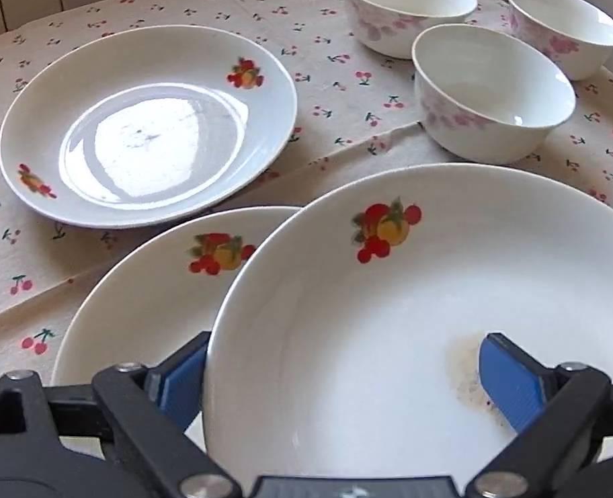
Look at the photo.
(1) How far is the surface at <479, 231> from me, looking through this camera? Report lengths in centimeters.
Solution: It's about 18.0 centimeters away.
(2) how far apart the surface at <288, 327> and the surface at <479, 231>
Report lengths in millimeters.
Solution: About 81 millimeters, straight-line.
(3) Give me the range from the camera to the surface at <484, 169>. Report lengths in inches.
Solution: 6.9 inches, roughly.
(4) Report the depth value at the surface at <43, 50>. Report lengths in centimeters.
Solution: Maybe 35.0 centimeters.
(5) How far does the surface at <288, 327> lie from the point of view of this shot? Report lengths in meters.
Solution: Approximately 0.154 meters.
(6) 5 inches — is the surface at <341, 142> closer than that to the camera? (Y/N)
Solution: N
